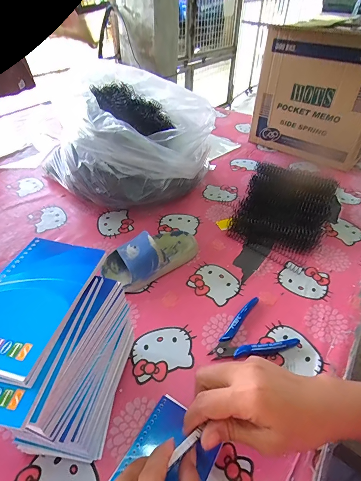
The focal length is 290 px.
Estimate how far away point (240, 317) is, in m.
0.401
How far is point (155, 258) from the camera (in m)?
0.469
